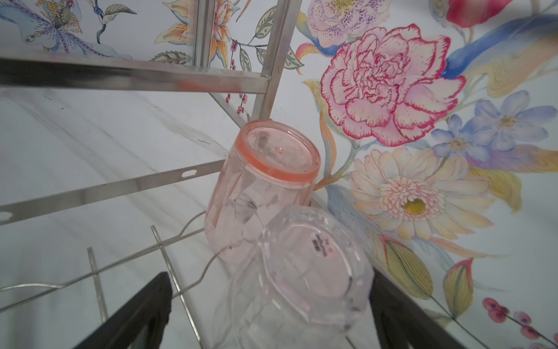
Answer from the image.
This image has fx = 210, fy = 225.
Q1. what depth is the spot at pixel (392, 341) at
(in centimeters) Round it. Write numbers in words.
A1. nine centimetres

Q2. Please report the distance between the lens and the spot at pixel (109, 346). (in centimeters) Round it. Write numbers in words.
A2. six centimetres

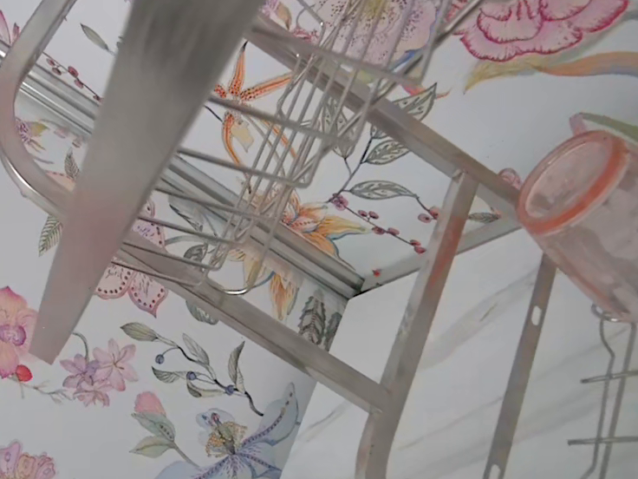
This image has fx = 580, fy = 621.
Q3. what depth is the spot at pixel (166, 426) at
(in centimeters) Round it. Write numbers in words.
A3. seventy-two centimetres

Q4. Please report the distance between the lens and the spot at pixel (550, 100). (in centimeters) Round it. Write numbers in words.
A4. fifty-seven centimetres

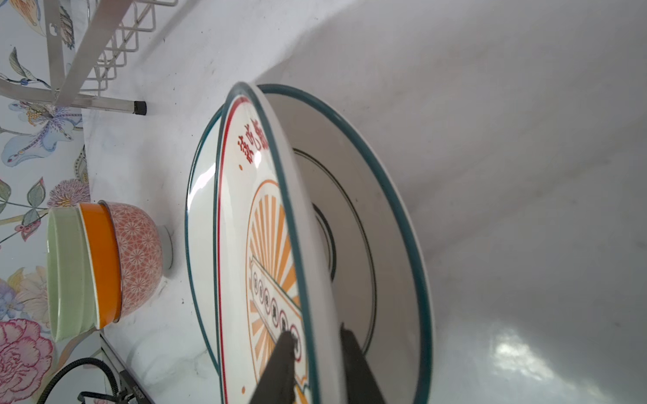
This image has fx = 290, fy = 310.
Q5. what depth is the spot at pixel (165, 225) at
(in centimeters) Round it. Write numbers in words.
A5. thirty-three centimetres

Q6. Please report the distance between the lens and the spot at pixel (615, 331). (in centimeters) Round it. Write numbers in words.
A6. nine centimetres

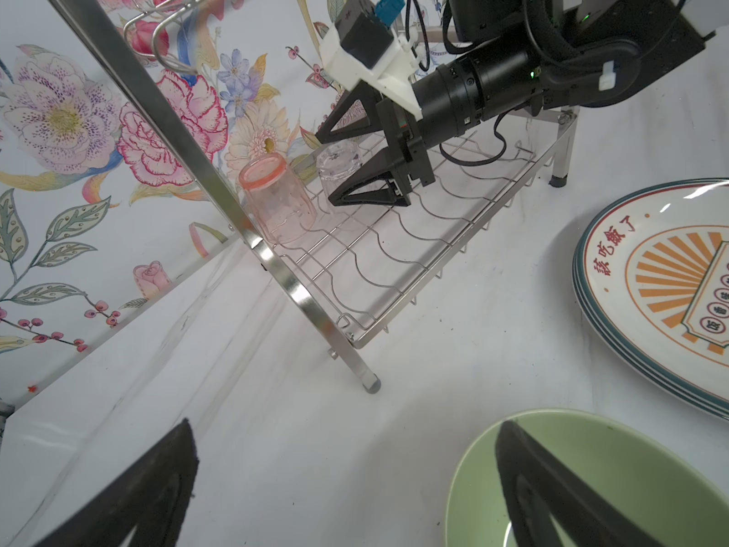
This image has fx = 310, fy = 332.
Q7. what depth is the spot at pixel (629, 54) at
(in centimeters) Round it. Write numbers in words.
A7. twenty centimetres

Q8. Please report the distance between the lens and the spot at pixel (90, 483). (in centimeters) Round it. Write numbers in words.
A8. thirty-one centimetres

